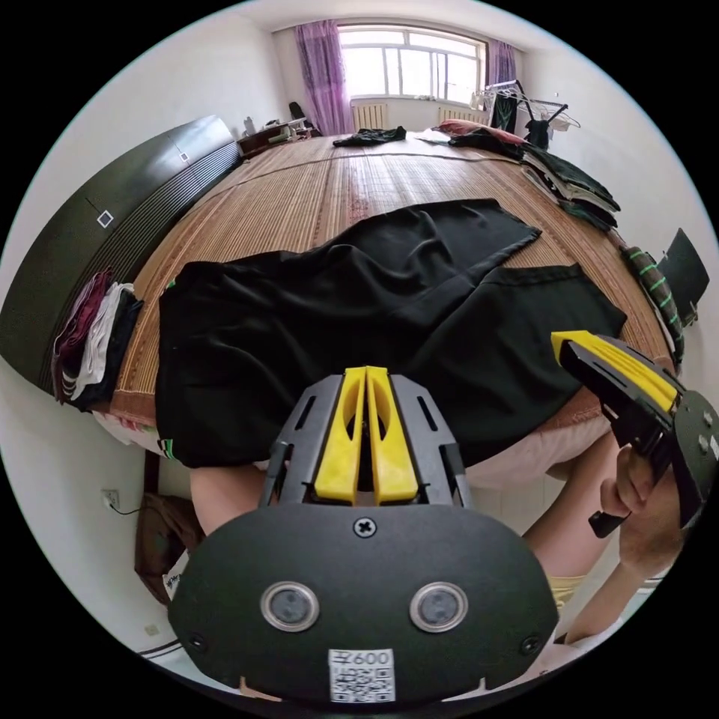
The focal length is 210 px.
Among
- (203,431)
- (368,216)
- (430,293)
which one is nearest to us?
(203,431)

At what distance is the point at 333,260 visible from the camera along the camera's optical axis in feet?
1.054

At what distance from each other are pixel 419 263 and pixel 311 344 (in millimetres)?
219

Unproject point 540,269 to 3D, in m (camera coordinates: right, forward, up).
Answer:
(0.363, 0.312, 0.194)

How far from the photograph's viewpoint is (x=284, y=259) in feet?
1.088

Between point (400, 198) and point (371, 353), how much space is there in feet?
1.506

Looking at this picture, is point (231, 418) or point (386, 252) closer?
point (231, 418)

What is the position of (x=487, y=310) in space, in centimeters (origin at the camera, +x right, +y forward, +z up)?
(17.8, 26.6, 7.8)

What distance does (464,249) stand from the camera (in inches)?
13.49

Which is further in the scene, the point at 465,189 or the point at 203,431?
the point at 465,189

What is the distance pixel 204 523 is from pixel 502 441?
1.232 ft

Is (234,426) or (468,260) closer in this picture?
(234,426)

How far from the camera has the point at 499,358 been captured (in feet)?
0.809

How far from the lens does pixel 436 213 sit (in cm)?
38.8

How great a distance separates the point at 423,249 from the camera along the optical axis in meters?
0.330

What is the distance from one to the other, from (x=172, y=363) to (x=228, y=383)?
165mm

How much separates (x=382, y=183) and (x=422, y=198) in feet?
0.481

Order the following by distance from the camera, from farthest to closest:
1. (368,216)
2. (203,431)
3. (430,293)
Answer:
(368,216), (430,293), (203,431)

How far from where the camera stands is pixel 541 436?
21.3cm

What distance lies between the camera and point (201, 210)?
607 millimetres

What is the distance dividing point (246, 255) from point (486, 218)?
1.890ft

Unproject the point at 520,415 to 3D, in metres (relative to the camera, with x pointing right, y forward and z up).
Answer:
(0.197, 0.216, -0.063)

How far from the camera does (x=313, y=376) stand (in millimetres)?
247
